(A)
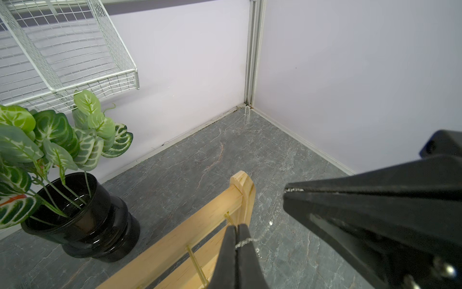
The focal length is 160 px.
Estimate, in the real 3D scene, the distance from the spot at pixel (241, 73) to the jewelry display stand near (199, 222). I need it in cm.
63.4
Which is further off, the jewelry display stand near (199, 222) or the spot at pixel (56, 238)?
spot at pixel (56, 238)
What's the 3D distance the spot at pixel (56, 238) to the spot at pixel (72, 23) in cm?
35.0
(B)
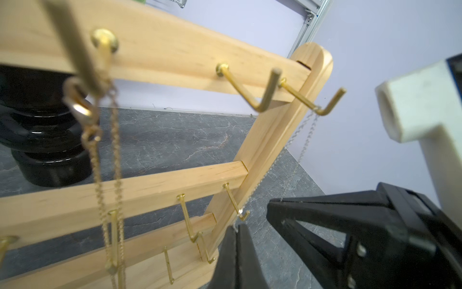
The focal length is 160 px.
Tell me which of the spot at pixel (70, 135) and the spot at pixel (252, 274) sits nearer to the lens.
spot at pixel (252, 274)
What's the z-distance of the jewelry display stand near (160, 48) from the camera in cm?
5.7
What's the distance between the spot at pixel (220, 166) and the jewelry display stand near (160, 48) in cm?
9.9
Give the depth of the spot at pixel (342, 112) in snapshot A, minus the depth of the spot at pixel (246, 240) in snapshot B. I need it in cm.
41.5
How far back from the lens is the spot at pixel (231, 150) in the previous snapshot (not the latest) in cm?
55.8
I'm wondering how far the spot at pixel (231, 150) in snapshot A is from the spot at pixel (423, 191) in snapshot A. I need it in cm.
50.1
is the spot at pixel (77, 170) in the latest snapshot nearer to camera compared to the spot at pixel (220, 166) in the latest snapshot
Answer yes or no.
no
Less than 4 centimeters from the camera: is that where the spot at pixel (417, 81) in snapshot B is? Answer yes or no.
no
